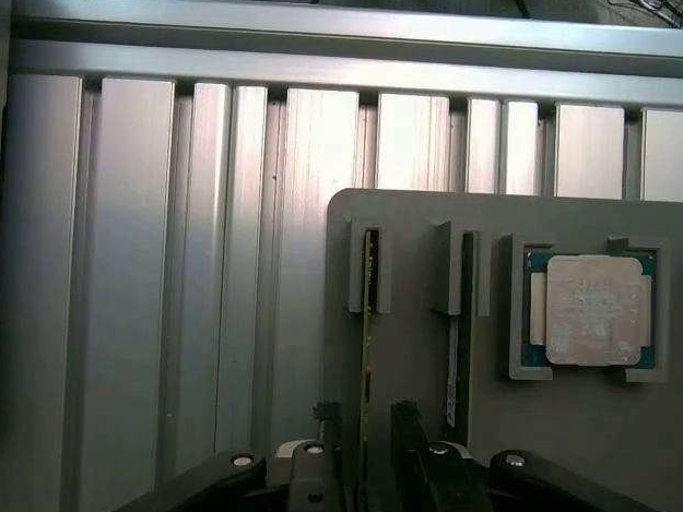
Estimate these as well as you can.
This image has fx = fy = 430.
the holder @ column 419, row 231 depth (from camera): 18.0 cm
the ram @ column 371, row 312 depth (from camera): 16.2 cm
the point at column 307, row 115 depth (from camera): 18.9 cm
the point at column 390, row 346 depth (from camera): 17.8 cm
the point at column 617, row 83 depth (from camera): 19.4 cm
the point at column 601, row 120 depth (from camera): 19.2 cm
